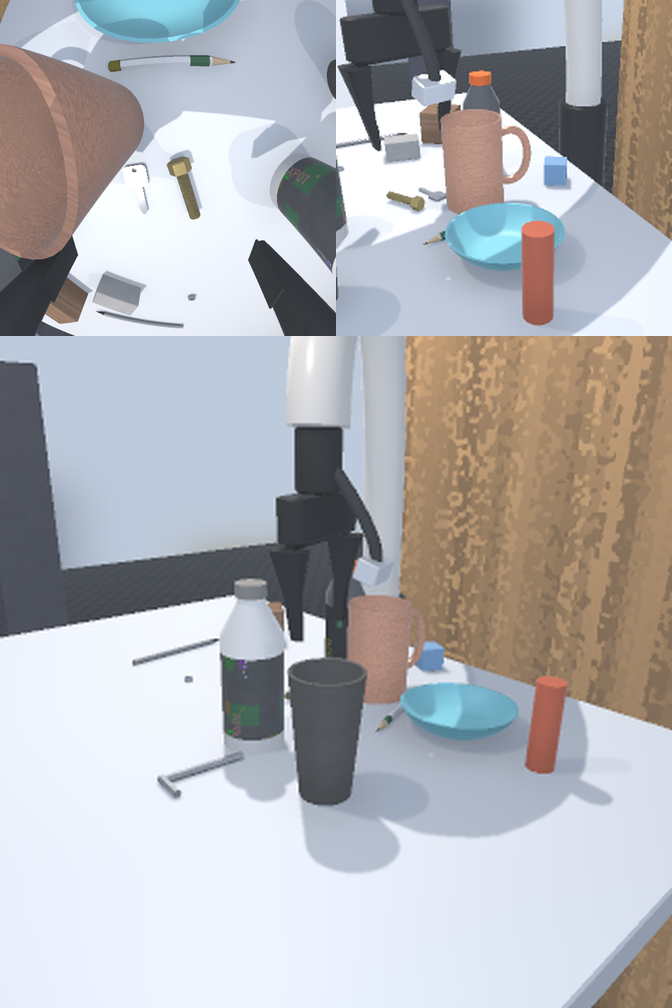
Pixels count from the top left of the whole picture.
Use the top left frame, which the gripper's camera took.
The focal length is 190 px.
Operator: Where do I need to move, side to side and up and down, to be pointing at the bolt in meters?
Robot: right: 0.012, up: 0.015
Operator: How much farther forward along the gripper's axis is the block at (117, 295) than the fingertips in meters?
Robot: 0.060
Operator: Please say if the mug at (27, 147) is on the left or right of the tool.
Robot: left
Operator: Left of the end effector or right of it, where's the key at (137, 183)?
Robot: left
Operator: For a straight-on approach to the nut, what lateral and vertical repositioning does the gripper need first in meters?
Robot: right: 0.032, down: 0.163
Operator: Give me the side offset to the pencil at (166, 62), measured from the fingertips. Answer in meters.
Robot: right: 0.001
